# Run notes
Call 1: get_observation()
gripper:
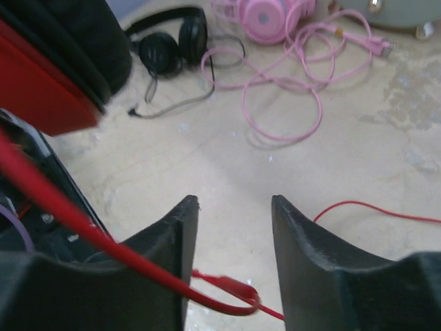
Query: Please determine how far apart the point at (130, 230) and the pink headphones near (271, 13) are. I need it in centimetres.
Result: Looks like 38.9 centimeters.
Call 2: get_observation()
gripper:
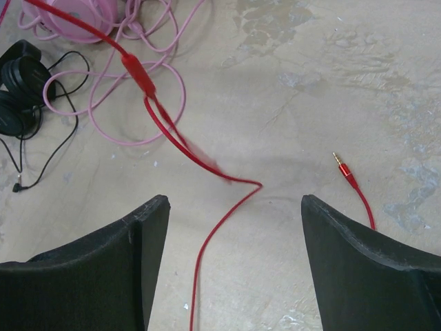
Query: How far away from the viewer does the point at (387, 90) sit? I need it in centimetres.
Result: It's roughly 27.2 centimeters from the lens.
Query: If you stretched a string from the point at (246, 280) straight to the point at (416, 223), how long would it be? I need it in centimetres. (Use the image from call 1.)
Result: 21.2 centimeters or so.
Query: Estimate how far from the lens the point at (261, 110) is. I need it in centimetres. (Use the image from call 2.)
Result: The depth is 32.5 centimeters.
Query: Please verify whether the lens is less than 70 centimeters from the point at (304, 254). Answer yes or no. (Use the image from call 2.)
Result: Yes.
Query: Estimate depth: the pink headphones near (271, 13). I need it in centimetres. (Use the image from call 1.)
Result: Roughly 46.7 centimeters from the viewpoint.
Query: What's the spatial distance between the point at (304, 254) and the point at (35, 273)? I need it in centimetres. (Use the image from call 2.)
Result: Just about 25.2 centimeters.
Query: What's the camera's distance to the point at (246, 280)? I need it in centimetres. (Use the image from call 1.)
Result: The camera is 34.9 centimeters from the point at (246, 280).
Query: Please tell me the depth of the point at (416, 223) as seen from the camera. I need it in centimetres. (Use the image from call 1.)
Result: The point at (416, 223) sits about 33.5 centimeters away.
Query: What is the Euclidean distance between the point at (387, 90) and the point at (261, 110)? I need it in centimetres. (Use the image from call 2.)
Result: That's roughly 12.5 centimeters.
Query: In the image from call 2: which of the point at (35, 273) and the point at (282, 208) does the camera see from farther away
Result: The more distant is the point at (282, 208).
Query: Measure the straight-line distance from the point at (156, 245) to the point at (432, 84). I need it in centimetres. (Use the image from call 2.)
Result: Around 27.4 centimeters.
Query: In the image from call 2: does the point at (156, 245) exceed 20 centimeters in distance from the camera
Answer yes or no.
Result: No.
